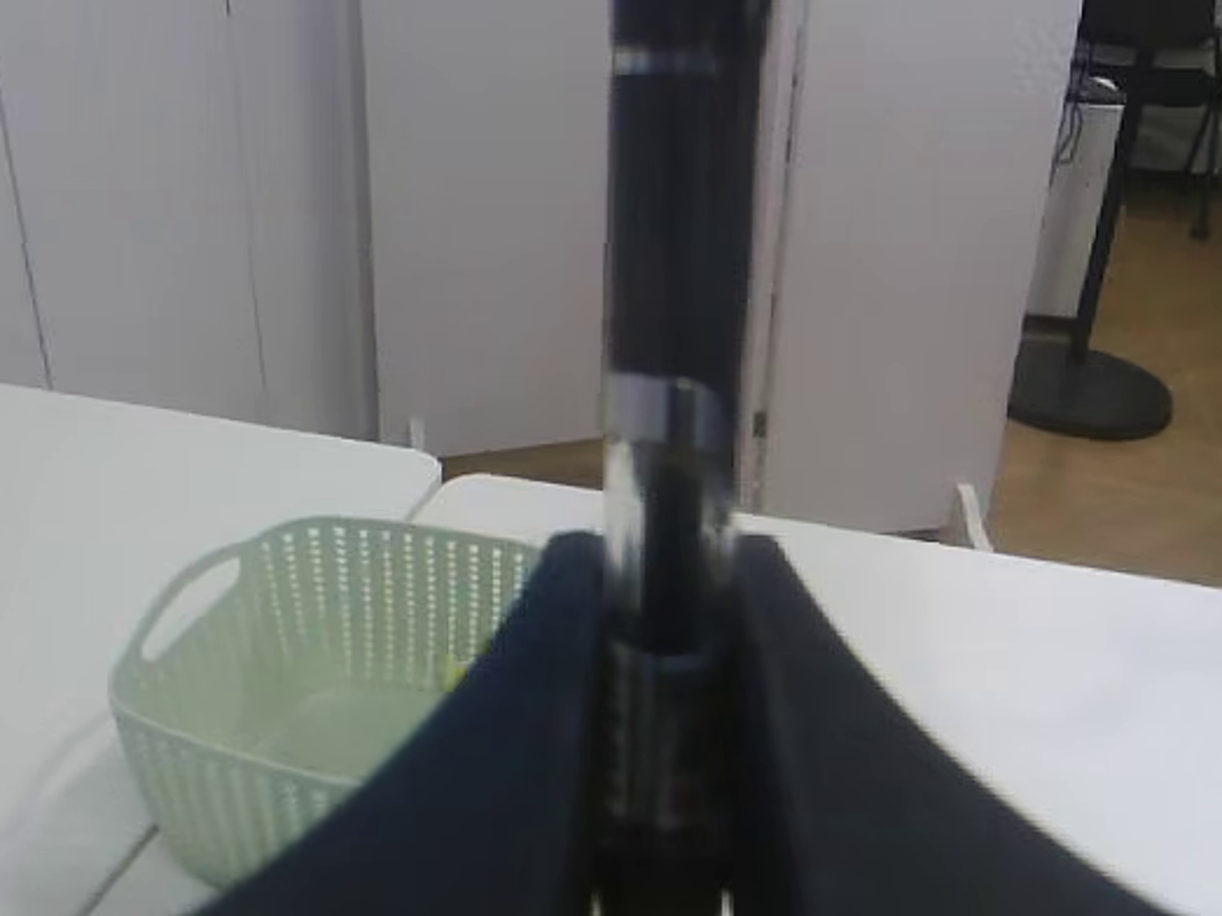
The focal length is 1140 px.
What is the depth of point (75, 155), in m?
1.201
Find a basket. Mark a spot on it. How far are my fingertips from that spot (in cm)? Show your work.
Where the fingertips would meet: at (664, 619), depth ≈ 12.0 cm
Basket: at (258, 718), depth ≈ 53.9 cm
Forward = object depth - fingertip depth = 53.9 - 12.0 = 41.9 cm
Right of the fingertips ≈ -18.2 cm
Down from the fingertips ≈ 15.6 cm
Total distance = sqrt(forward^2 + right^2 + down^2) = sqrt(41.9^2 + (-18.2)^2 + 15.6^2) = 48.3 cm
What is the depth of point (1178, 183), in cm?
382.7
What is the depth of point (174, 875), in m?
0.475
